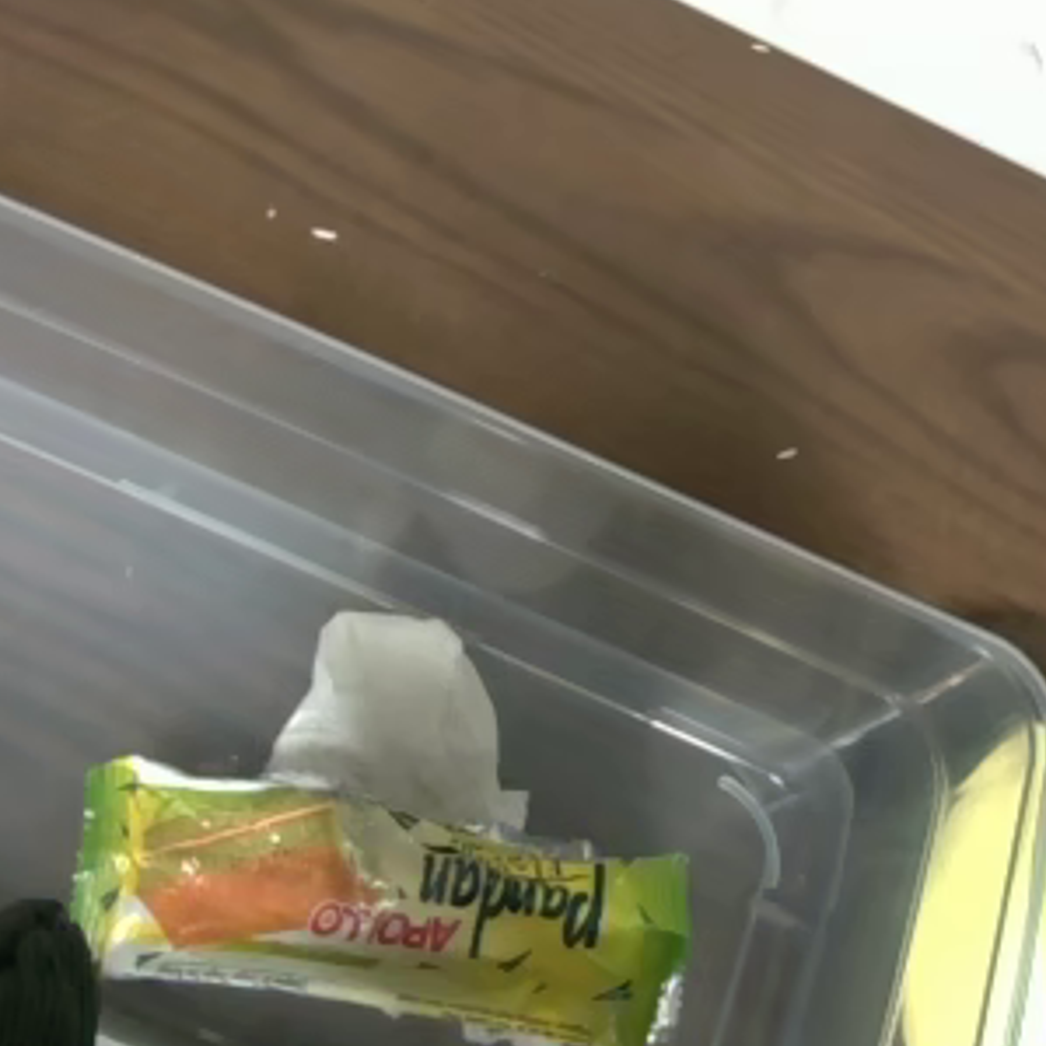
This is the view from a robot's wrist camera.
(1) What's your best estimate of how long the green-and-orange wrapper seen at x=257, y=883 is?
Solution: 13.0cm
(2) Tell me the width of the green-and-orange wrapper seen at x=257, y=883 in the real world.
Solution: 3.9cm
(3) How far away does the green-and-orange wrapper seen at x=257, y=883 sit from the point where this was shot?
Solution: 24.2cm
